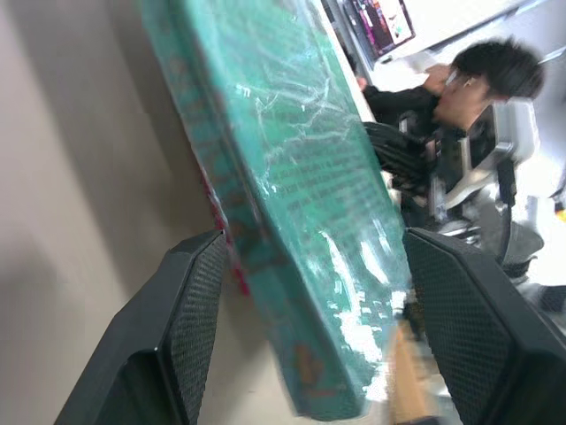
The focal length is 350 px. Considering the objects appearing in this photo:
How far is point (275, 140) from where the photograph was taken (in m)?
0.12

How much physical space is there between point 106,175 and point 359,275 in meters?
0.10

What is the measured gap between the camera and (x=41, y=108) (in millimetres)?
108

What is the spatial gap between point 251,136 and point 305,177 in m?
0.03

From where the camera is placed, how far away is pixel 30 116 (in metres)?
0.10

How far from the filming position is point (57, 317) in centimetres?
9.1

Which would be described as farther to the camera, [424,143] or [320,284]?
[424,143]

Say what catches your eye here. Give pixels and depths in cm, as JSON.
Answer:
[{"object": "person", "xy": [482, 80], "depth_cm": 91.8}]

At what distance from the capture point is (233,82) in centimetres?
11.1

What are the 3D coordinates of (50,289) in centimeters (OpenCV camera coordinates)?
(-6.3, 2.0, 9.3)

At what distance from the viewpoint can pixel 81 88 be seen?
12.3 centimetres

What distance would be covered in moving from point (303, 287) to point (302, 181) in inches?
1.64

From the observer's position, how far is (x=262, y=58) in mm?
134

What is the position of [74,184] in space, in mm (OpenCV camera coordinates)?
(-66, -9, 108)

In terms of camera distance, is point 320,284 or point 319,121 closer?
point 320,284

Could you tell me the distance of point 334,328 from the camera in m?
0.11

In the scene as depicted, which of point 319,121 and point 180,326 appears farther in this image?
point 319,121

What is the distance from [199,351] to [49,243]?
56 millimetres
